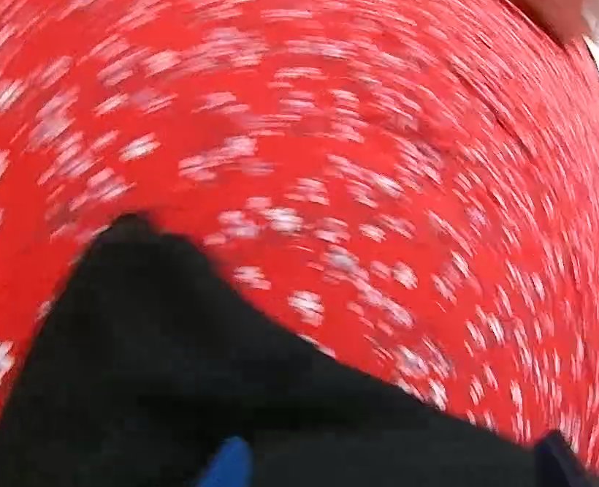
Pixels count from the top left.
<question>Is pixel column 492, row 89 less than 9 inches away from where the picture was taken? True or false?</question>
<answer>false</answer>
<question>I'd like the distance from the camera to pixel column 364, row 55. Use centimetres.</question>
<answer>28.2 centimetres</answer>
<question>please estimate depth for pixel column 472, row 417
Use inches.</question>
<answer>7.1 inches</answer>
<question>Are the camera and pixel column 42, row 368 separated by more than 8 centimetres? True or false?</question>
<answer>true</answer>
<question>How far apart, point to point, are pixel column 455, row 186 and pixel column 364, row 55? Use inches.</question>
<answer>4.3 inches</answer>
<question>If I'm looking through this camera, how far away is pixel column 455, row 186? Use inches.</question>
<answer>10.3 inches</answer>
